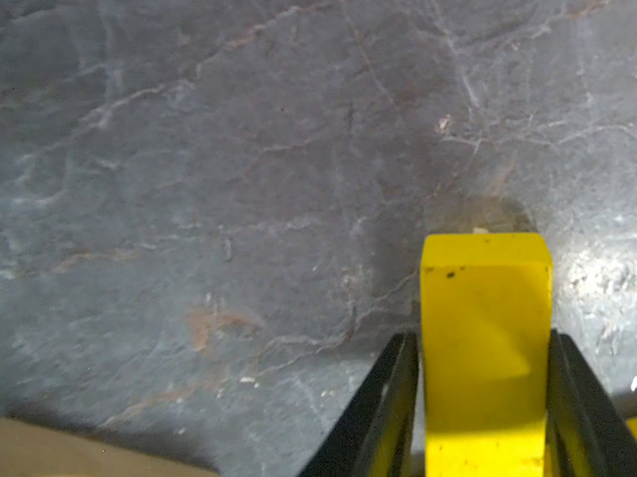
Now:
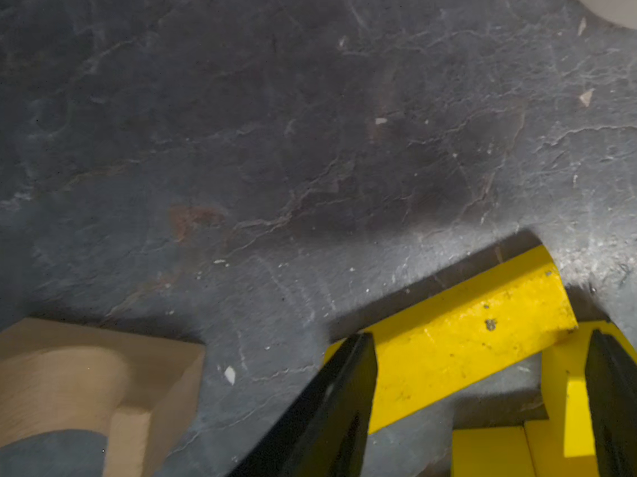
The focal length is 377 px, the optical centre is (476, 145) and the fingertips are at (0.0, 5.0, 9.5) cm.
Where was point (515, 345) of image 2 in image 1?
out of view
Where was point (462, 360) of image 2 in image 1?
out of view
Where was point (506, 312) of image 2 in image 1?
out of view
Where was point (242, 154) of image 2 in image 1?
[290, 254]
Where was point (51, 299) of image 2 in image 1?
[33, 399]
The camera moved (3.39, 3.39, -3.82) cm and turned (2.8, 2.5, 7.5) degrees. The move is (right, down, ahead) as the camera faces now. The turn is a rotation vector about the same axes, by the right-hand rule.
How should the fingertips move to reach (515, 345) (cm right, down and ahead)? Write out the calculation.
Match in image 1: out of view, so can't triangulate
Estimated depth ≈ 13.8 cm
Right of the camera ≈ 1.5 cm
Down from the camera ≈ 6.9 cm
Offset = (right, down, depth) - fingertips = (1.5, 6.9, 13.8) - (0.0, 5.0, 9.5) = (1.5, 1.9, 4.3) cm
Would the fingertips close on that exact spot? no
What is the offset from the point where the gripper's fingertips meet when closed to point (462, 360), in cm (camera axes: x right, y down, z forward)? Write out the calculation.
Match in image 1: out of view, so can't triangulate
Estimated depth ≈ 13.7 cm
Right of the camera ≈ -0.5 cm
Down from the camera ≈ 7.4 cm
Offset = (right, down, depth) - fingertips = (-0.5, 7.4, 13.7) - (0.0, 5.0, 9.5) = (-0.5, 2.4, 4.2) cm
Would the fingertips close on that exact spot? no
